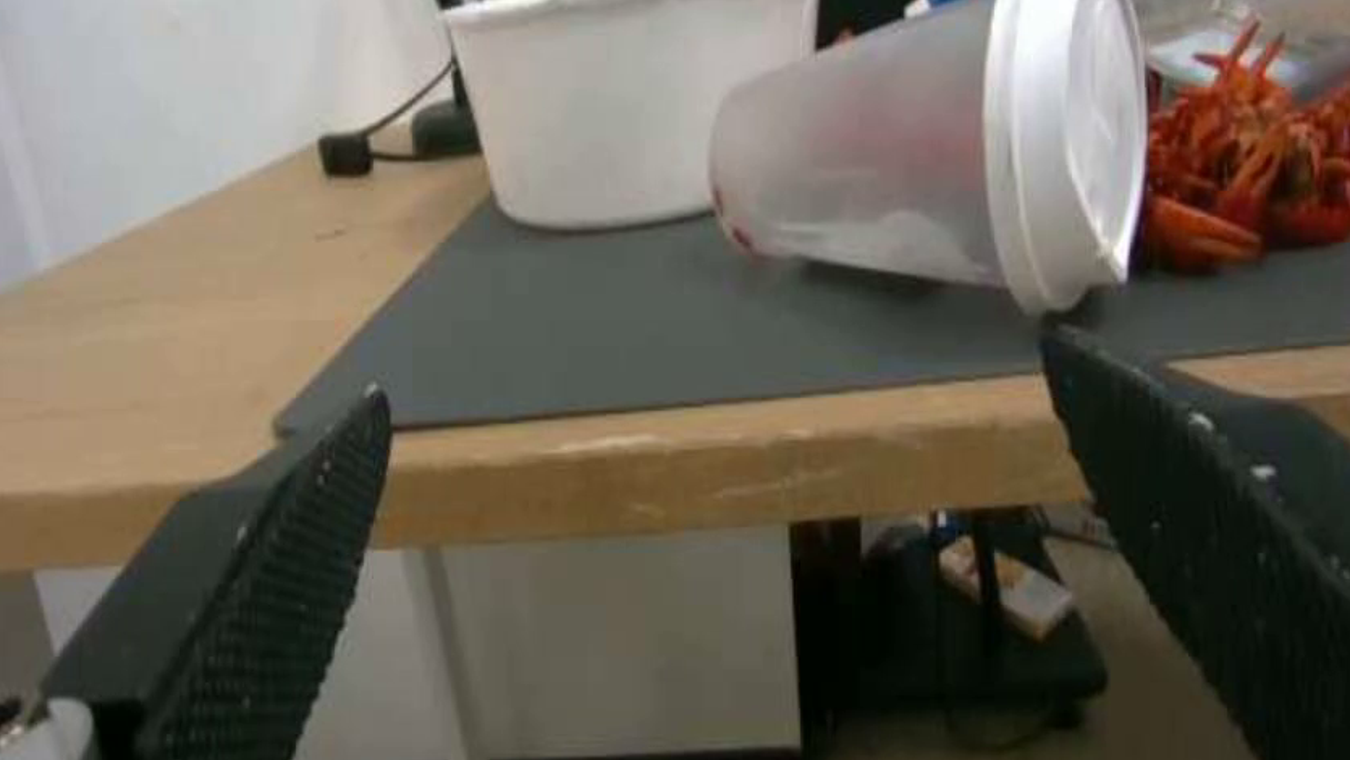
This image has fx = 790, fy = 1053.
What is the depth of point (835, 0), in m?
0.688
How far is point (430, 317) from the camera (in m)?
0.344
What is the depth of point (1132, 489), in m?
0.100
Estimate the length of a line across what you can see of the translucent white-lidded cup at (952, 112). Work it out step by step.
Real size: about 13.6 cm
Edge pixels: (762, 77), (1143, 147)
Size in the image = sqrt((1143 - 762)^2 + (147 - 77)^2) = 387 px
